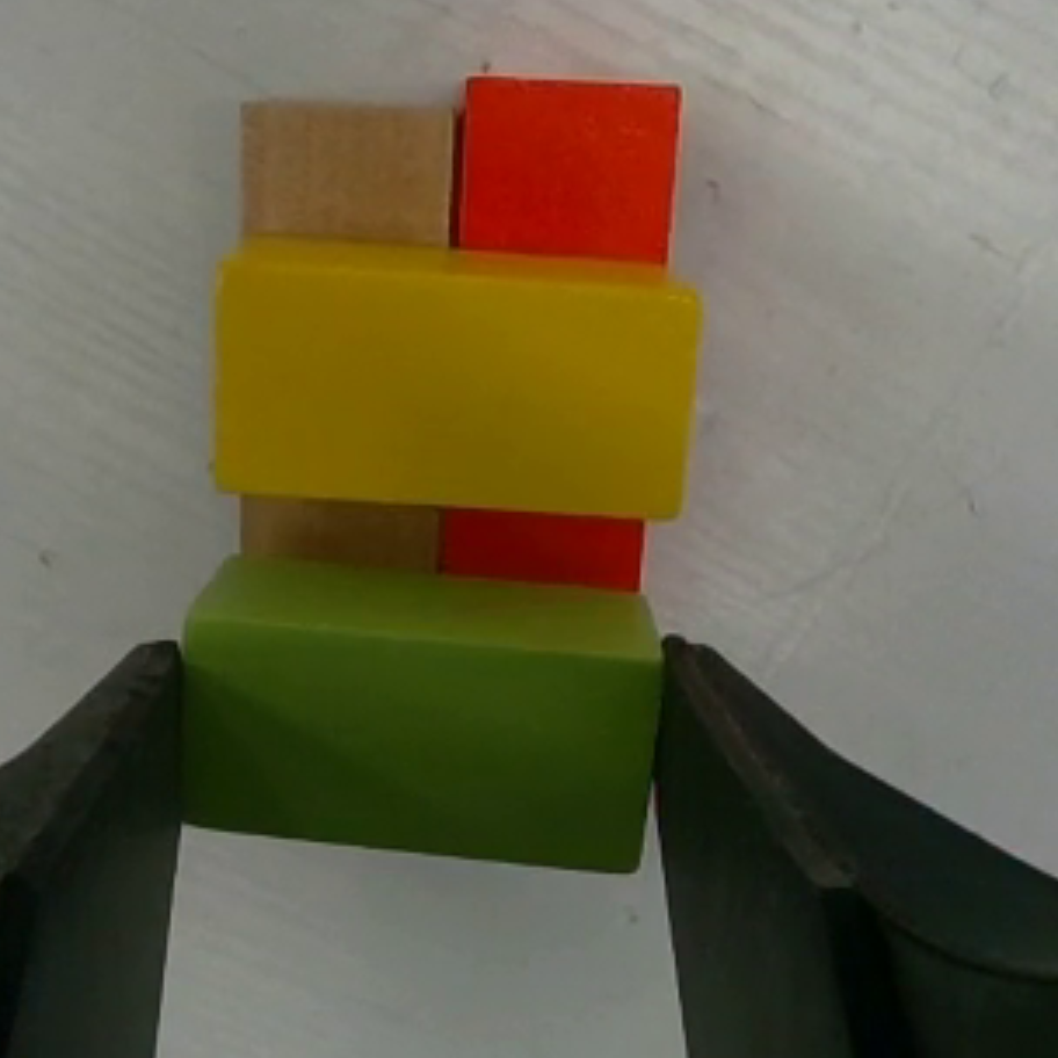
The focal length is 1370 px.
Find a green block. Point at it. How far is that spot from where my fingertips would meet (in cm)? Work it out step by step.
Where the fingertips would meet: at (432, 642), depth ~ 14.9 cm
Green block: at (419, 718), depth ~ 14.4 cm
Ahead = object depth - fingertip depth = 14.4 - 14.9 = -0.5 cm
Right of the fingertips ~ -0.1 cm
Down from the fingertips ~ 0.7 cm
Straight-line distance = sqrt(ahead**2 + right**2 + down**2) = sqrt((-0.5)**2 + (-0.1)**2 + 0.7**2) = 0.9 cm
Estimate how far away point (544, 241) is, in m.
0.160
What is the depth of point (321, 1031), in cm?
21.6
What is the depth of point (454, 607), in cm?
15.2
